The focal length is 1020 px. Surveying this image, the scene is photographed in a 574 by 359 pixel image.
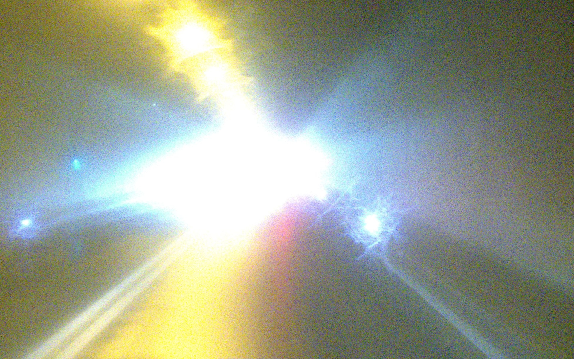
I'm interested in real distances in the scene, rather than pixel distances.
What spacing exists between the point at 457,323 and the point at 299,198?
27331mm

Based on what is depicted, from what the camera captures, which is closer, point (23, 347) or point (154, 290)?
point (23, 347)

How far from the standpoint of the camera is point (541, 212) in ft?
42.8

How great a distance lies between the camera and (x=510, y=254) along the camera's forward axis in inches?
569

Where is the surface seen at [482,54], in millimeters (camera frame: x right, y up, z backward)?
(3294, 1997, -17053)

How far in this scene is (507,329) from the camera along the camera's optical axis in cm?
920

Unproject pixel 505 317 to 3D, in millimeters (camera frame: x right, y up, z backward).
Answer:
(1865, -1194, -8686)

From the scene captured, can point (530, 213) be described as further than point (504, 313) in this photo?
Yes

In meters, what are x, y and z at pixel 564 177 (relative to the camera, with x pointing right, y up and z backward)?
(3.39, -0.02, -12.41)

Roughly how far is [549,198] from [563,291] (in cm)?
227

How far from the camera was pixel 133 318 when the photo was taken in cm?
1035

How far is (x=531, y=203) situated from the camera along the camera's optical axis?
540 inches

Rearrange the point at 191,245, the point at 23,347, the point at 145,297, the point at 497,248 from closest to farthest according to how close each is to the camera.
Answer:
1. the point at 23,347
2. the point at 145,297
3. the point at 497,248
4. the point at 191,245

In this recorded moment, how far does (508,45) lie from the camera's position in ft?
47.0

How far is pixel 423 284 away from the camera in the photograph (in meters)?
13.1

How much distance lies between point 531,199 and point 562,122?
1.68m

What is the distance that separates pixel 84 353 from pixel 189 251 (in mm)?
9330

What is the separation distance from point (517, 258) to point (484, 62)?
459cm

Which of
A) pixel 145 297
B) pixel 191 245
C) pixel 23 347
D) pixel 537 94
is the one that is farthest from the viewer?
pixel 191 245

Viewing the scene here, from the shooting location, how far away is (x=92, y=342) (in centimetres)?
883

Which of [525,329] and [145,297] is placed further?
[145,297]

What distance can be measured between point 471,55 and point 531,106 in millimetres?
3820

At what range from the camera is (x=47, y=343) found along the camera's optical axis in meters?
8.15
